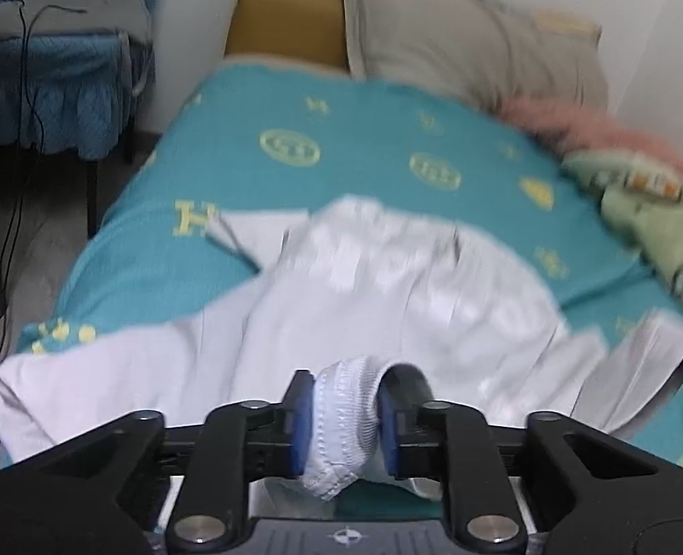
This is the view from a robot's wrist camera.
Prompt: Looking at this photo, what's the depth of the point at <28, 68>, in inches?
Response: 27.3in

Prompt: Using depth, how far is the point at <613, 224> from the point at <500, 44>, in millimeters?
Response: 485mm

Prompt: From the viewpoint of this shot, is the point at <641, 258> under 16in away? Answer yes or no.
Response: No

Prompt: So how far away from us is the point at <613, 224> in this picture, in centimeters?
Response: 71.1cm

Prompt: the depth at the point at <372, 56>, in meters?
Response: 0.922m

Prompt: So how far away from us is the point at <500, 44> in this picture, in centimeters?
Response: 94.9cm

